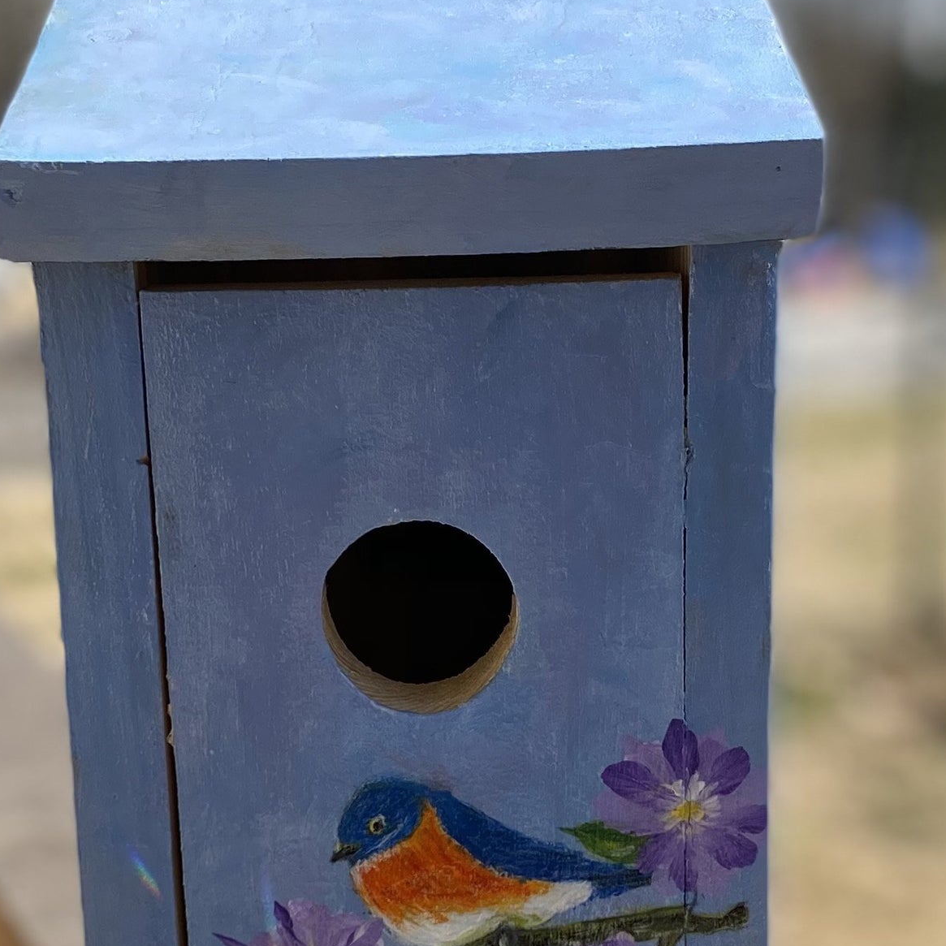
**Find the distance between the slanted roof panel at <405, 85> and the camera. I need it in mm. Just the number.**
535

